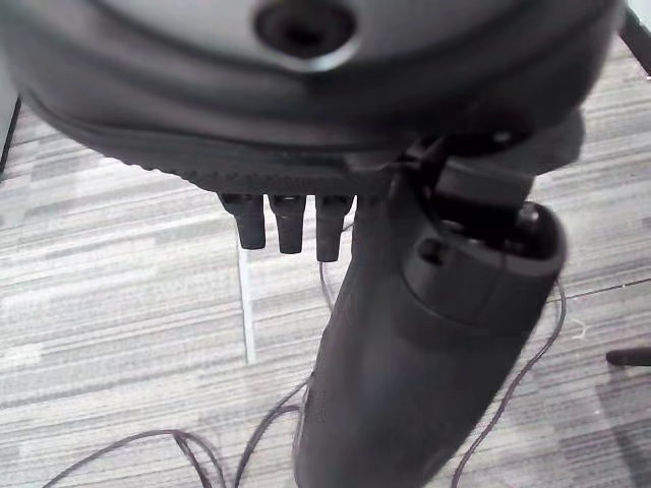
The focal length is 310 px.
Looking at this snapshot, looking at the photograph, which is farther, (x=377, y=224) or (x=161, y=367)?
(x=161, y=367)

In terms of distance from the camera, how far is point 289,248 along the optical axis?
14.5 centimetres

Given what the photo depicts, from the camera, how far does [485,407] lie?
3.15 inches

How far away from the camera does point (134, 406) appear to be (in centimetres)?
56.1

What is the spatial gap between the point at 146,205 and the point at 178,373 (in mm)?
390

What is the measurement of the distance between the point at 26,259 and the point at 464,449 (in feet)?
3.207

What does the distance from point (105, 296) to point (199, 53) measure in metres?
0.755

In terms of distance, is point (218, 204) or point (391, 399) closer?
point (391, 399)

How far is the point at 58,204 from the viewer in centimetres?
73.4

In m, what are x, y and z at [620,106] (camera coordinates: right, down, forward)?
(0.723, -0.363, 0.743)

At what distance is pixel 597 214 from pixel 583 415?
0.409m

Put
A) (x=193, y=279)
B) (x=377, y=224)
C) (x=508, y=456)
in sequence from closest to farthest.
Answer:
1. (x=377, y=224)
2. (x=508, y=456)
3. (x=193, y=279)

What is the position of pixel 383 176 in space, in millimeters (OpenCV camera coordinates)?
(13, -18, 71)

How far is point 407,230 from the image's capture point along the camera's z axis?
0.064 metres

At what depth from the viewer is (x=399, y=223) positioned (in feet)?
0.221

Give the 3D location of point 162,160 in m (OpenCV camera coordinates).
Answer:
(-0.033, -0.019, 0.062)

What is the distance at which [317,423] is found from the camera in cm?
11.4

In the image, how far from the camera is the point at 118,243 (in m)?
0.685

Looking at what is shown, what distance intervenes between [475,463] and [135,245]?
2.574ft

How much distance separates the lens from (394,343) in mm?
72

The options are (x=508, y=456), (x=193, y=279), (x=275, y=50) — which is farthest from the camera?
(x=193, y=279)

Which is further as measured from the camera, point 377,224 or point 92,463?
point 92,463

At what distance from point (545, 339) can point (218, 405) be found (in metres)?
0.616
